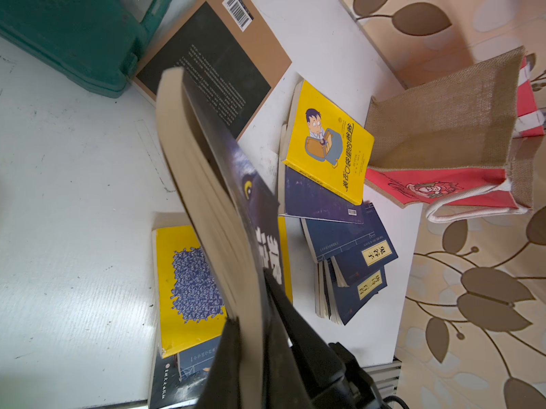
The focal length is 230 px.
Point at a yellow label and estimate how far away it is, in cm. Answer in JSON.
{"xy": [376, 252], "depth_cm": 49.9}
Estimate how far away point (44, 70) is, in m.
0.23
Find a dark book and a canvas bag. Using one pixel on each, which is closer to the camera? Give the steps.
Dark book: pixel (349, 299), depth ≈ 46.9 cm
Canvas bag: pixel (449, 156), depth ≈ 40.0 cm
Comparison: 40.0 < 46.9
Answer: canvas bag
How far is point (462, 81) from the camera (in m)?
0.41
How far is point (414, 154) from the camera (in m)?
0.45
